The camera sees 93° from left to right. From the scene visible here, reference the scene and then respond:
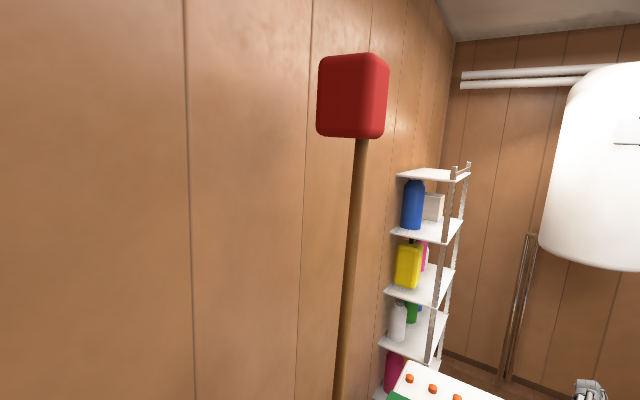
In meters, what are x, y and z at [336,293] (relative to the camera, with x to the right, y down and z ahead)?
(0.065, 0.370, 1.203)

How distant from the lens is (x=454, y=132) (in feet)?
8.214

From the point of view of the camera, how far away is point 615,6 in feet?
5.514

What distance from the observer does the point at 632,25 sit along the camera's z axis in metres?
1.889

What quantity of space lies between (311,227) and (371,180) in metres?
0.482

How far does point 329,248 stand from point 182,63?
2.470 ft

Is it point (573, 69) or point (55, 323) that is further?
point (573, 69)

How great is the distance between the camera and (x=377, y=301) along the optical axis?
168.4cm

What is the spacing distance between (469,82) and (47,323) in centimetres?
259.1

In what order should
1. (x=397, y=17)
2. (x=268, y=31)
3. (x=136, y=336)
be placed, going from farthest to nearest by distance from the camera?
1. (x=397, y=17)
2. (x=268, y=31)
3. (x=136, y=336)

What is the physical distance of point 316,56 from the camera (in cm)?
84.7

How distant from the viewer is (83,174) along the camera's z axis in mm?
423

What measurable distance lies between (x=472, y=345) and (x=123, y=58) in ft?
10.270

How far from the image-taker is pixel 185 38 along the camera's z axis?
518 millimetres

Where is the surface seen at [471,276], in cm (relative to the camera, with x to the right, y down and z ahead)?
(129.3, 65.3, 259.2)

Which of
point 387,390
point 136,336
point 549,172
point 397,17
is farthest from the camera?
point 549,172

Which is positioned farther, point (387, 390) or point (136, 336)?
point (387, 390)

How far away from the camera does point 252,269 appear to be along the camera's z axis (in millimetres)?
755

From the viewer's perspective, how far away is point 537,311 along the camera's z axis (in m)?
2.373

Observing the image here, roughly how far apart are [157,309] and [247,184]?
0.304 m

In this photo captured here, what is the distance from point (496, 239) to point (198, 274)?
2489mm

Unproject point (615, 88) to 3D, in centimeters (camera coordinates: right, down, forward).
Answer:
(155.1, -58.5, 159.4)
